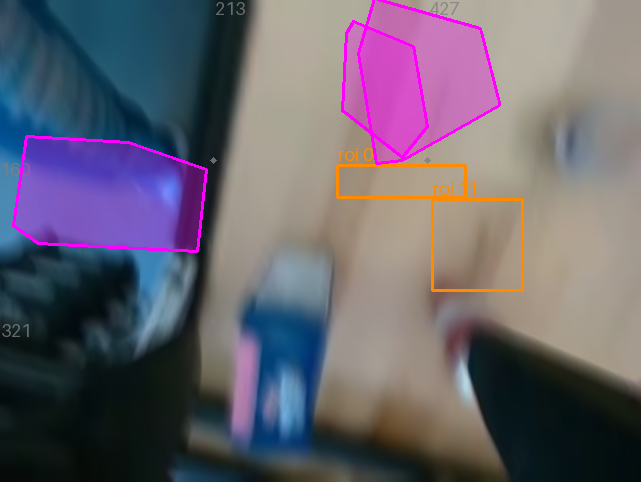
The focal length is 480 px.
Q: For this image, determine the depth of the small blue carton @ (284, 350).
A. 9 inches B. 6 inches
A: A
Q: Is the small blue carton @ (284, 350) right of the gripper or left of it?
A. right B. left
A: B
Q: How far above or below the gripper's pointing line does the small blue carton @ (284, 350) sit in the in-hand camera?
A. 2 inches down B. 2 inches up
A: A
